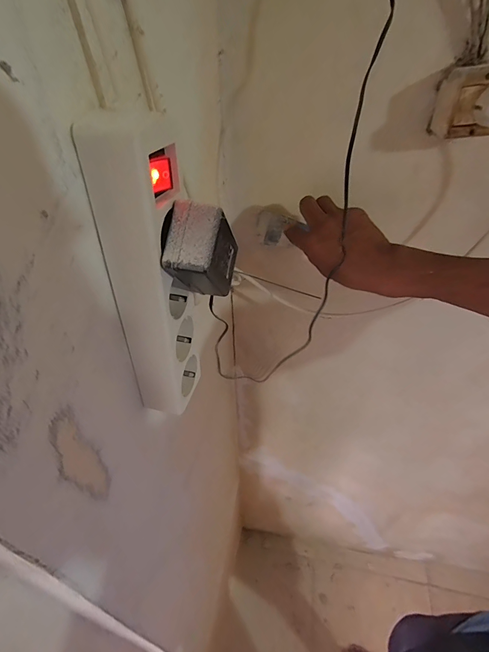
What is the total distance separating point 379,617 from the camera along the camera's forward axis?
43.59 inches

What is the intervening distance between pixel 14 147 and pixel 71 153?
3.3 cm

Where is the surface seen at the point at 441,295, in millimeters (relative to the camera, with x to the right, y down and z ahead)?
(201, -31, 340)

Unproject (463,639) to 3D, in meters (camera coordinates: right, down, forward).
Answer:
(0.275, 0.393, 0.418)

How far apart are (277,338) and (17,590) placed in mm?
474

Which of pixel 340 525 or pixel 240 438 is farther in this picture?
pixel 340 525

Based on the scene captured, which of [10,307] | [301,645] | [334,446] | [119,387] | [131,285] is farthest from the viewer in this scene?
[301,645]

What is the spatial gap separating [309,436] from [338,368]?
24.7 cm

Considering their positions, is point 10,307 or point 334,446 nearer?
point 10,307

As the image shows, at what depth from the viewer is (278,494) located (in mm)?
1035

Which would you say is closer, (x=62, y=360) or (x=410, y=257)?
(x=62, y=360)

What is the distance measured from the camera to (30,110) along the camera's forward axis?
15.0 centimetres

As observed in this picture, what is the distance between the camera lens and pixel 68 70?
16.6 cm

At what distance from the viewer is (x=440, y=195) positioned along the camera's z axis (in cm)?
41.3

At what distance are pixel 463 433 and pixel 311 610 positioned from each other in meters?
0.89

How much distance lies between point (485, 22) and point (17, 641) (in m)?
0.64

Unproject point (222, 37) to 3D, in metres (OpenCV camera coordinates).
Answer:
(-0.023, -0.306, 0.354)

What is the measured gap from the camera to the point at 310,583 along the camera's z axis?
1.16 meters

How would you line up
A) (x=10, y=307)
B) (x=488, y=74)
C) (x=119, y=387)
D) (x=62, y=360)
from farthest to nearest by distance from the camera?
(x=488, y=74), (x=119, y=387), (x=62, y=360), (x=10, y=307)

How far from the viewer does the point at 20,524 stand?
0.587 ft

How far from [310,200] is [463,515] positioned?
3.461 ft

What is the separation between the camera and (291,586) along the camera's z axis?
1.20 m

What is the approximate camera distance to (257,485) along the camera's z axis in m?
1.04
